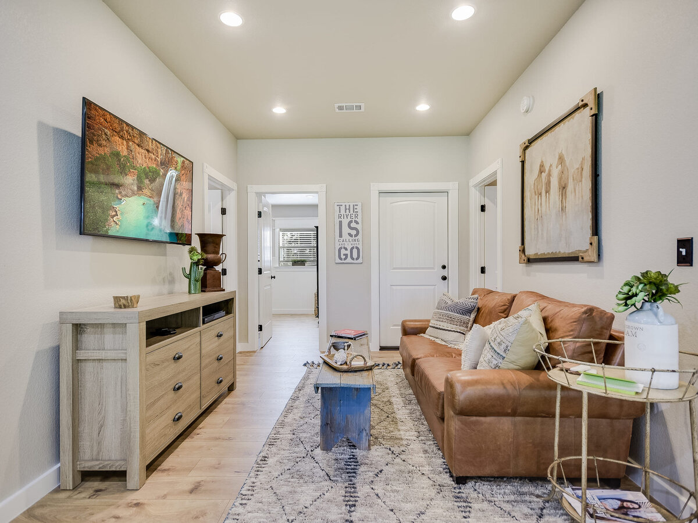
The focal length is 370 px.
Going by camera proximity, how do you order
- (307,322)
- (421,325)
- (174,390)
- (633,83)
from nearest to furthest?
(633,83)
(174,390)
(421,325)
(307,322)

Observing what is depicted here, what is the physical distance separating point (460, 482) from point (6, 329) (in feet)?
7.02

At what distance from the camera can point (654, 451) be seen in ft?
5.59

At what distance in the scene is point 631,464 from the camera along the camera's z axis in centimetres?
156

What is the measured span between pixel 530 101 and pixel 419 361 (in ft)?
6.90

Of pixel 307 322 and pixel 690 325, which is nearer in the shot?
pixel 690 325

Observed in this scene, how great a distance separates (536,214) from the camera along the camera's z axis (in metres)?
2.72

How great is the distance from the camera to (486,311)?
2.90m

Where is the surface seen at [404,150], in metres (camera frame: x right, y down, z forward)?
(0.67, -1.34, 4.46)

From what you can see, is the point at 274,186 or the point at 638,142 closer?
the point at 638,142

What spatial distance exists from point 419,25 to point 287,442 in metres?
2.72

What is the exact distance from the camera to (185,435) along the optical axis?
2365 millimetres

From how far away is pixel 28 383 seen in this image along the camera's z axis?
165 cm

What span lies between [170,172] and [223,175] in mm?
1314

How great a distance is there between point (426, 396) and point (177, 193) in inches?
90.9

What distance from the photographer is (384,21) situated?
7.63ft

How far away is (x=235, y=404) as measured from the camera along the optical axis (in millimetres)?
2852

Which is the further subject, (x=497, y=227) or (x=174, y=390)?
(x=497, y=227)

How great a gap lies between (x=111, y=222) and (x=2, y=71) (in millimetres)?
811

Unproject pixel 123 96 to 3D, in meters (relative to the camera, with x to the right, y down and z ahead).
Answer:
(-1.42, -1.04, 2.33)

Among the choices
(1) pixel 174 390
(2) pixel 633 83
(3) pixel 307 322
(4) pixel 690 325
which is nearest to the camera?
(4) pixel 690 325

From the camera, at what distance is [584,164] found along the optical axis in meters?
2.13

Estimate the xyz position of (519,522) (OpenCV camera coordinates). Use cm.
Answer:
(71, 108, 153)
